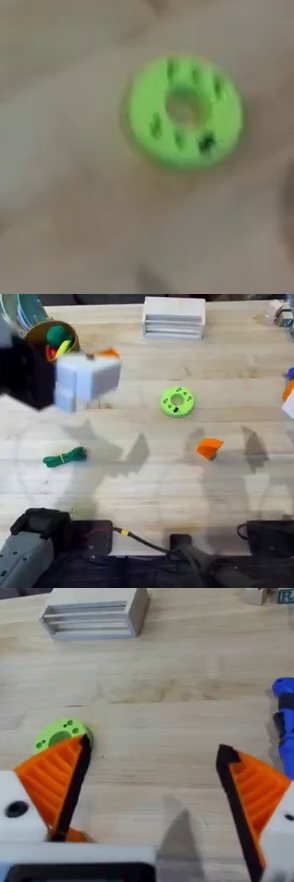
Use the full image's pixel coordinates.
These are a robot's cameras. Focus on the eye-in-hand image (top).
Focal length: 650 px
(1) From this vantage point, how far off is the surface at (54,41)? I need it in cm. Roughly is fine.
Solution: 54 centimeters.
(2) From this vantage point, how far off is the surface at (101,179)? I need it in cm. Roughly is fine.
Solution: 51 centimeters.
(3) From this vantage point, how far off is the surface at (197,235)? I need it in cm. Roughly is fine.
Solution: 51 centimeters.
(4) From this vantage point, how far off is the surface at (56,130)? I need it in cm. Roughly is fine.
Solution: 51 centimeters.
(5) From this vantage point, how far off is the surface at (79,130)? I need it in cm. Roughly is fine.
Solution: 52 centimeters.
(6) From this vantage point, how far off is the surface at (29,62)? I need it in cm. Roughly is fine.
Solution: 53 centimeters.
